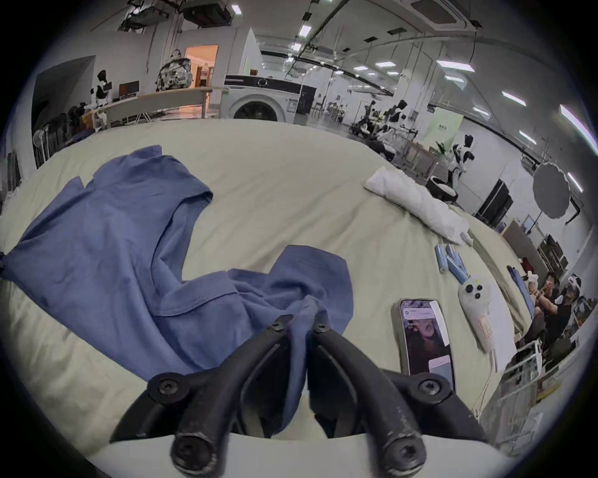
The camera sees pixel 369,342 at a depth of 147 mm.
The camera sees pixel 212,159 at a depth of 326 mm.
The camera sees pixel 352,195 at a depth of 340 mm.
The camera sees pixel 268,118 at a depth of 1179 mm.
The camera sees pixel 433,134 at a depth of 3278 mm.
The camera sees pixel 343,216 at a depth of 279 mm.
